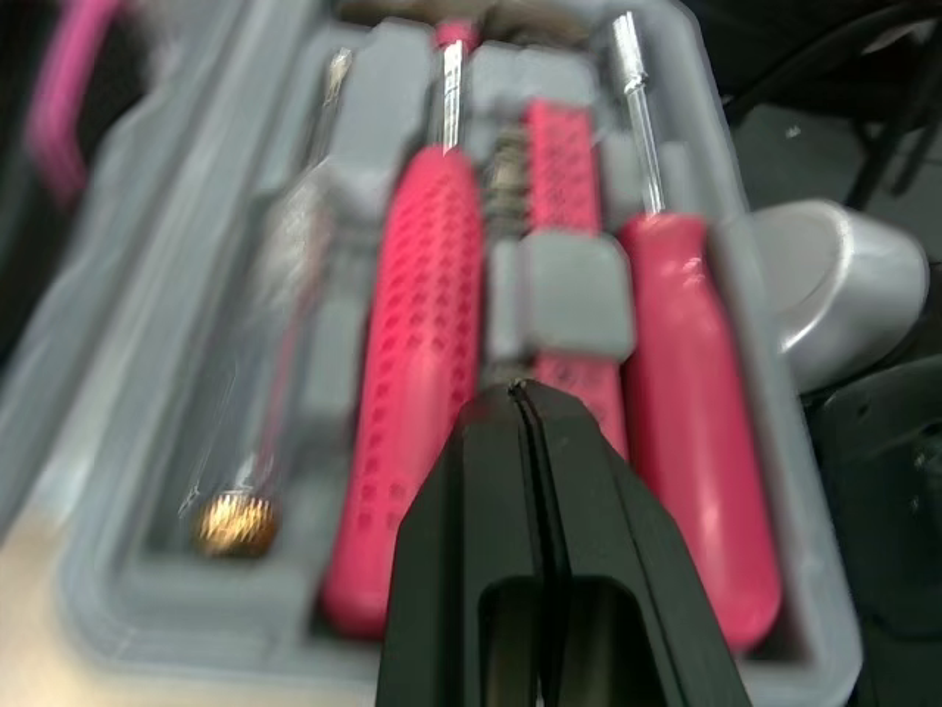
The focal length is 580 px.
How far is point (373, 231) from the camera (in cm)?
12.0
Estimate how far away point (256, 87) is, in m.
0.128
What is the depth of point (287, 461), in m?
0.093
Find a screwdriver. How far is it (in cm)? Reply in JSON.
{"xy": [420, 376], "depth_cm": 9.6}
